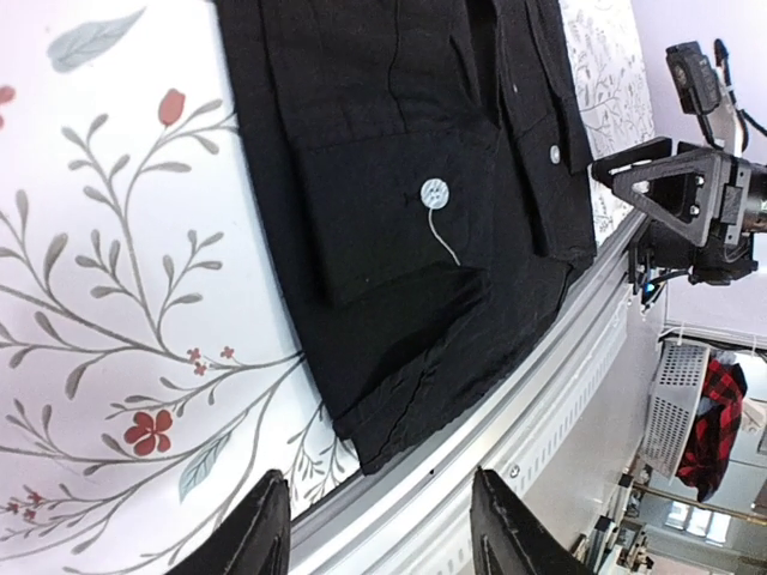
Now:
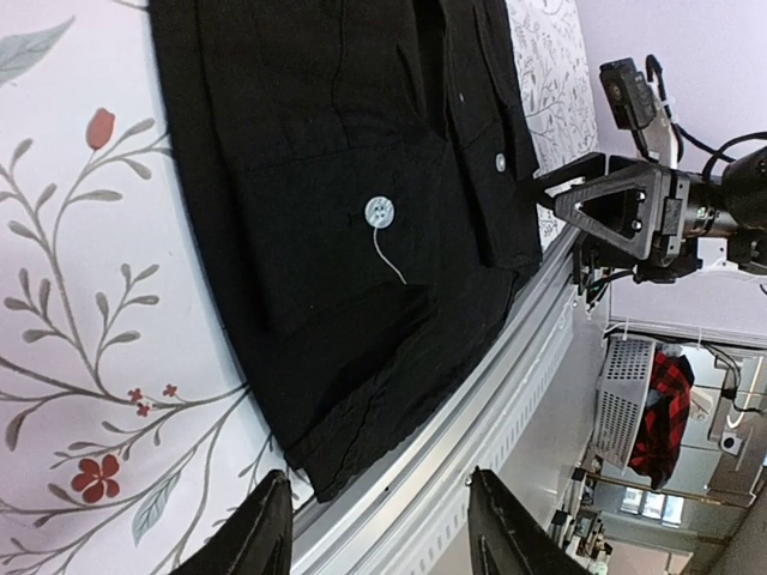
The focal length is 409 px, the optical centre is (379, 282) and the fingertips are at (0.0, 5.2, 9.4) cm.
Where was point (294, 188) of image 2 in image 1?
[353, 167]
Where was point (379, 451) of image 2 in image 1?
[426, 429]
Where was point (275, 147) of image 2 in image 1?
[335, 128]
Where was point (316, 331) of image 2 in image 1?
[371, 305]
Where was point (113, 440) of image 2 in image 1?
[169, 396]
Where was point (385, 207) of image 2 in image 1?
[440, 189]
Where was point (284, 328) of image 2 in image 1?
[340, 300]
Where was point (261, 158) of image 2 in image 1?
[322, 138]
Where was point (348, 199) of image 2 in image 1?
[404, 180]
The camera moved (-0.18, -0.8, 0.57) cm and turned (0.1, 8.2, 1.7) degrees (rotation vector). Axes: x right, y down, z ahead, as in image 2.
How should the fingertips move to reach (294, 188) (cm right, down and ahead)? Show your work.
Match in image 1: (353, 167)
Lens distortion: small
Corrected for the turn = (353, 167) rotated by (-0.1, -8.2, -1.7) degrees = (290, 167)
Disparity in y = 167 - 188 = -21 px
Pixels from centre = 167 - 282 = -115 px
Depth = (focal length * move down - pixels from centre * move ahead) / disparity = (409 * (-0.8) - (-115) * 0.57) / (-21) = (-327.2 - (-65.55)) / (-21) = -261.65 / (-21) = 12.5 cm
Right of the camera = (x - centre x) * depth / focal length = (294 - 379) * 12.5 / 409 = -2.6 cm
Down from the camera = (y - centre y) * depth / focal length = (188 - 282) * 12.5 / 409 = -2.9 cm
Offset = (right, down, depth) - fingertips = (-2.6, -2.9, 12.5) - (0.0, 5.2, 9.4) = (-2.6, -8.1, 3.1) cm
Between the fingers? no
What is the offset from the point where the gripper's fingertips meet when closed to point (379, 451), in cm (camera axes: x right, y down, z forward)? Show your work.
Match in image 1: (426, 429)
Lens distortion: small
Corrected for the turn = (426, 429) rotated by (-0.1, -8.2, -1.7) degrees = (372, 428)
Disparity in y = 428 - 451 = -23 px
Pixels from centre = 428 - 282 = 146 px
Depth = (focal length * move down - pixels from centre * move ahead) / disparity = (409 * (-0.8) - 146 * 0.57) / (-23) = (-327.2 - 83.22) / (-23) = -410.42 / (-23) = 17.8 cm
Right of the camera: about 0.0 cm
Down from the camera: about 7.8 cm
Offset = (right, down, depth) - fingertips = (0.0, 7.8, 17.8) - (0.0, 5.2, 9.4) = (0.0, 2.6, 8.4) cm
Between the fingers? no
